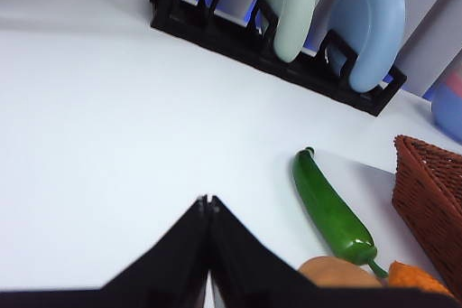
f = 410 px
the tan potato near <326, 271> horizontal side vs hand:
Right.
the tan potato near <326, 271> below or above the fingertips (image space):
Below.
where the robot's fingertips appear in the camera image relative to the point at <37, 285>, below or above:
Above.
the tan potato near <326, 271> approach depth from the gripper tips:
8 cm.
